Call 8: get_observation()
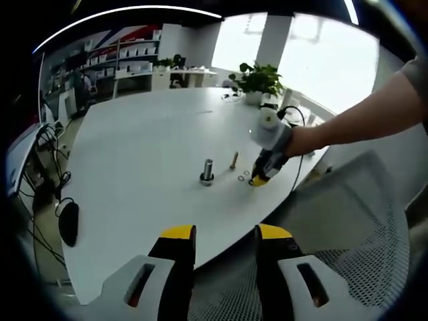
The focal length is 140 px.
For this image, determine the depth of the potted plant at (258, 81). Approx. 0.898m
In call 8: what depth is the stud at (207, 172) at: Approx. 0.333m
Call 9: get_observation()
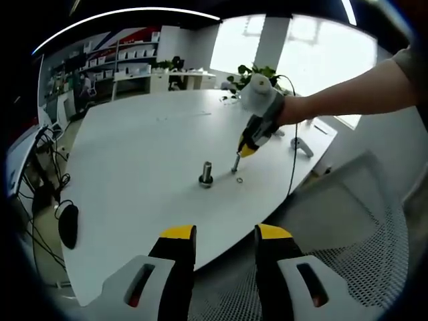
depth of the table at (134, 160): Approx. 0.372m
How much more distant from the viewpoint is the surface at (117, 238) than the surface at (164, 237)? Approx. 0.117m
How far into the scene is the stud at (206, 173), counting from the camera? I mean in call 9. Approx. 0.332m
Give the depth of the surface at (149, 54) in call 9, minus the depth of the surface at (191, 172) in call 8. 3.082m
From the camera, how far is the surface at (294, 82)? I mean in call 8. Approx. 2.167m
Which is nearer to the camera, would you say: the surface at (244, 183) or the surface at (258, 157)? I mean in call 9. The surface at (244, 183)
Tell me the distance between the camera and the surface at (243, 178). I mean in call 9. Approx. 0.404m
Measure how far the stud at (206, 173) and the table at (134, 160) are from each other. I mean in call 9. Approx. 0.237m
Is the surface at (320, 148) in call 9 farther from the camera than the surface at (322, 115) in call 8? No
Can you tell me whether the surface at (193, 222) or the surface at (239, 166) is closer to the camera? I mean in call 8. The surface at (193, 222)
